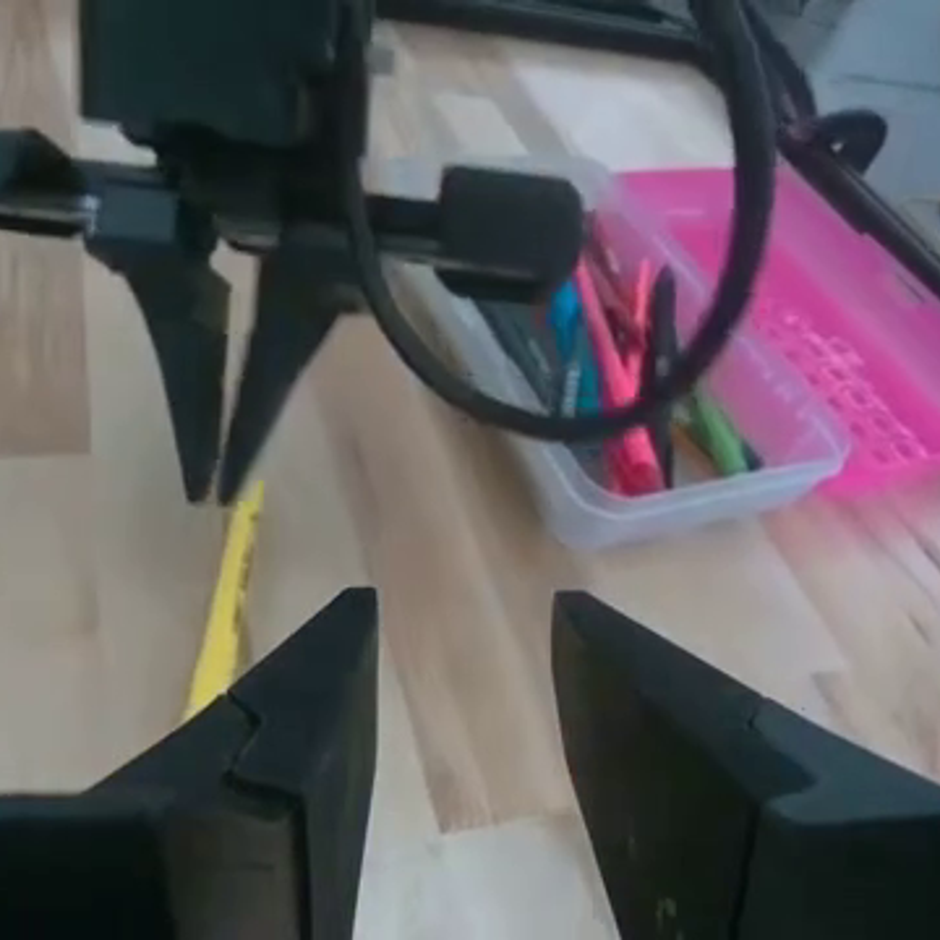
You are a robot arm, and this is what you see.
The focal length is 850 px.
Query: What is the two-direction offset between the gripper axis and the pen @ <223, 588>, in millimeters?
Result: left 62 millimeters; down 72 millimeters
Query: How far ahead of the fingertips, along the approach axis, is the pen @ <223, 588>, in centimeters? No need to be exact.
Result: 14 centimeters
